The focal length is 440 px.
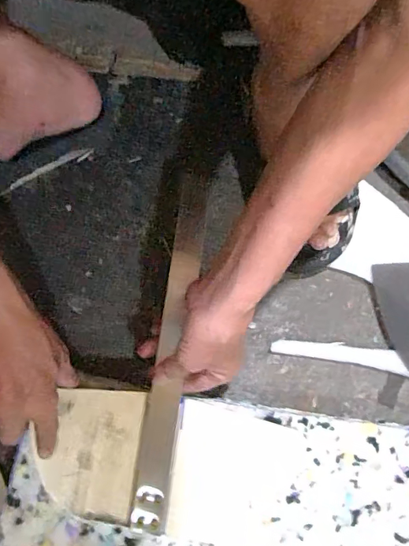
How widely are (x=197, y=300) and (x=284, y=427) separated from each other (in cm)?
17.3

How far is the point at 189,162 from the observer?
0.54 metres

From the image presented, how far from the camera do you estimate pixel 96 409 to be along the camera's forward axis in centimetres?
42.6

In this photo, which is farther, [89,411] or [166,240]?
[166,240]

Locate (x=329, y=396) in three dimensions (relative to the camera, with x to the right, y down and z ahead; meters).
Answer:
(0.135, 0.134, 0.481)

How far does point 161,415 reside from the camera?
420 mm

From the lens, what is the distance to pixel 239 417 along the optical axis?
0.44m

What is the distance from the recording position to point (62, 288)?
1.662 feet

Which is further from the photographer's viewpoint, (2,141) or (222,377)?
(2,141)

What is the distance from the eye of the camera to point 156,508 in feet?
1.31

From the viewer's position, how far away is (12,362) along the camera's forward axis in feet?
1.14

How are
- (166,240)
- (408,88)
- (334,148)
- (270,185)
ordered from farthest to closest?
(166,240) → (270,185) → (334,148) → (408,88)

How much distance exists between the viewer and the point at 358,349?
0.49 meters

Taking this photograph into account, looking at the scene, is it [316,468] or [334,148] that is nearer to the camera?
[334,148]

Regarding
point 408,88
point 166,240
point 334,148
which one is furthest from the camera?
point 166,240

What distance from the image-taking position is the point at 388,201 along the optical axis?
1.694 feet

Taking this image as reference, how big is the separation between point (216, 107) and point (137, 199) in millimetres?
149

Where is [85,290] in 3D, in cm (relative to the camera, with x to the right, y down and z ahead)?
(-14.1, 2.0, 51.0)

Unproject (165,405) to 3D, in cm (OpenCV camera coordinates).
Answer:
(-3.8, 12.7, 42.1)

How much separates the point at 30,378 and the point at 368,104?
0.32 metres

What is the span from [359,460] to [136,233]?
34.2 cm

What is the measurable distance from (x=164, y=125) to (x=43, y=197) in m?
0.17

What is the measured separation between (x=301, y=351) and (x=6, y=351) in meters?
0.30
